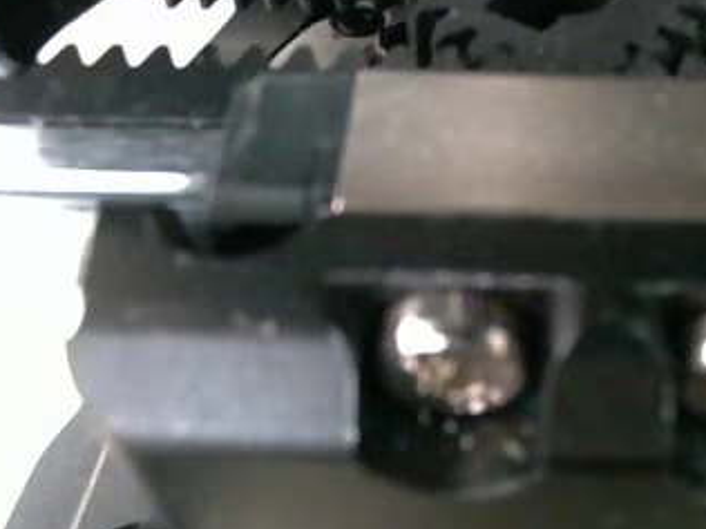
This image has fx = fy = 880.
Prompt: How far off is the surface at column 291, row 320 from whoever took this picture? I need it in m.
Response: Around 0.040 metres.

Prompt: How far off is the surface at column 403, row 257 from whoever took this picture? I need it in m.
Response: Around 0.039 metres.

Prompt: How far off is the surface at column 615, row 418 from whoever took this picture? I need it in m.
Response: Around 0.039 metres.

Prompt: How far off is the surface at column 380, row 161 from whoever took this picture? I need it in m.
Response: Around 0.041 metres.

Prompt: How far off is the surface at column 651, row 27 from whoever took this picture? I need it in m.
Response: Around 0.056 metres.

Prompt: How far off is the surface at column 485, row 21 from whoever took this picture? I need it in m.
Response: Around 0.058 metres.

